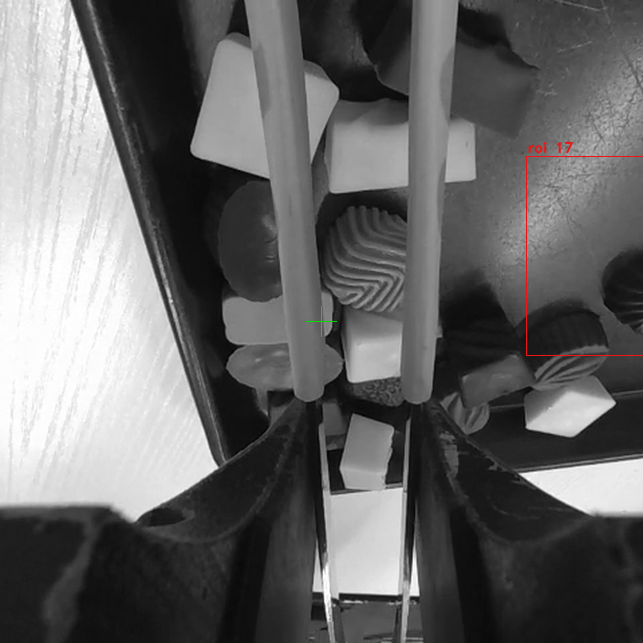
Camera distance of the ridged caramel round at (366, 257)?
0.160m.
